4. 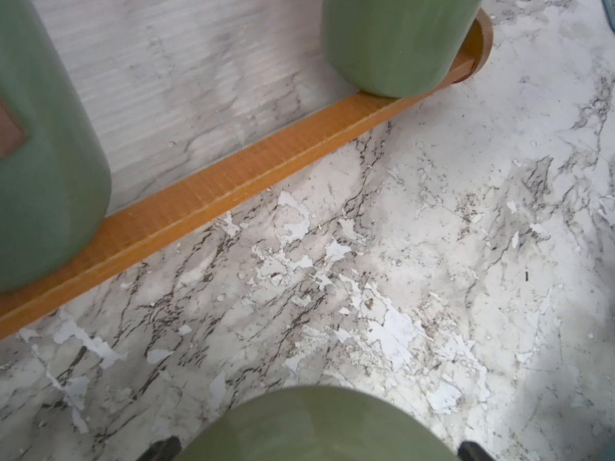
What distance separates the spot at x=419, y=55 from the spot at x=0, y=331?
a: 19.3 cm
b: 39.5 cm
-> a
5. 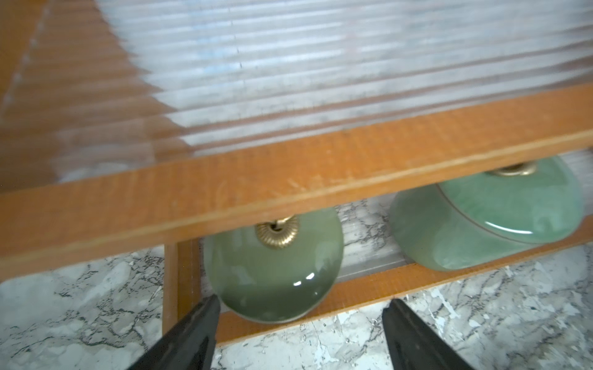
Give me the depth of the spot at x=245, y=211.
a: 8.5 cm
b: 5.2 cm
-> b
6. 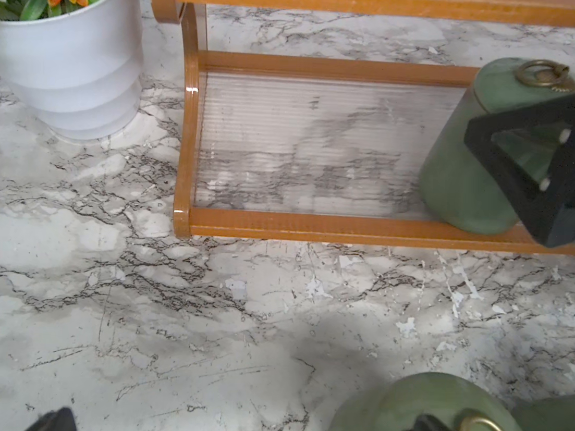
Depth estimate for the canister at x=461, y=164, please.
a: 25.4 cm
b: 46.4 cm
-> a
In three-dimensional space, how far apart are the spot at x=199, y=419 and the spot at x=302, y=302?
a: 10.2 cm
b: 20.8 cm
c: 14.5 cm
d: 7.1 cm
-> a
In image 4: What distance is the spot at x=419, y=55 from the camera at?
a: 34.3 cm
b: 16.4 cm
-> b
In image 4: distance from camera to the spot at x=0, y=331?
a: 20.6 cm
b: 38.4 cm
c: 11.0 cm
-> c
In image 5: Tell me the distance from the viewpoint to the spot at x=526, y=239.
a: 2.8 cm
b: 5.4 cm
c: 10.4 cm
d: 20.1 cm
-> c
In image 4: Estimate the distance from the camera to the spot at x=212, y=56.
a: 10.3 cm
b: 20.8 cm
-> b
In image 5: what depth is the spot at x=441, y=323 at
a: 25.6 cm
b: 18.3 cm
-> b
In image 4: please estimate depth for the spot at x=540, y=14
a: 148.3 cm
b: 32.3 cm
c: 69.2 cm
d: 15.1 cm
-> b
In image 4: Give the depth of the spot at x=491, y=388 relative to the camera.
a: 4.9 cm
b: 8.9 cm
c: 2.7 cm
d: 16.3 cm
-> d
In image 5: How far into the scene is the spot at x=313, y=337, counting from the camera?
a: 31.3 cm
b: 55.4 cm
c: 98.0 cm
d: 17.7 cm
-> d
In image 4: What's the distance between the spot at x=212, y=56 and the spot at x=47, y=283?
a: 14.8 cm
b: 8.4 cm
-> a
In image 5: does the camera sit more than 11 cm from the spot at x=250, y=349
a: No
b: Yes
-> b
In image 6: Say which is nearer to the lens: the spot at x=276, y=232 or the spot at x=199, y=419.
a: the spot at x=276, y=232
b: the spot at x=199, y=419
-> b
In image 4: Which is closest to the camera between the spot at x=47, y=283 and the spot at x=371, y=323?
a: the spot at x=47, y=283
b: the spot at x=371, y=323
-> a
